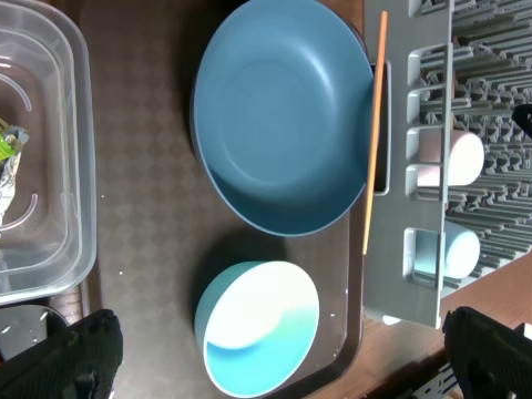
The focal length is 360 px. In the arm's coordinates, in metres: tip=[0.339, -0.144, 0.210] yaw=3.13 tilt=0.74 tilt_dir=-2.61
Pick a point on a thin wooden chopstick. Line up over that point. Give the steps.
Thin wooden chopstick: pixel (385, 16)
Spot straight below the gripper: (99, 220)
Error right in the image ≈ 0.244 m
Error up in the image ≈ 0.185 m
Image right, in the arm's axes = (cos(yaw), sin(yaw)) = (cos(3.13), sin(3.13)) = (-1.000, 0.012)
Image up, in the arm's axes = (-sin(yaw), cos(yaw)) = (-0.012, -1.000)
Move = error right · image right + error up · image up = 0.244 · (-1.000, 0.012) + 0.185 · (-0.012, -1.000) = (-0.246, -0.182) m
New position = tip + move = (0.339, -0.144) + (-0.246, -0.182) = (0.093, -0.326) m
Length of the move = √((-0.246)² + (-0.182)²) = 0.306 m
Lined up already (within 0.02 m)? 0.306 ≥ 0.02, so no
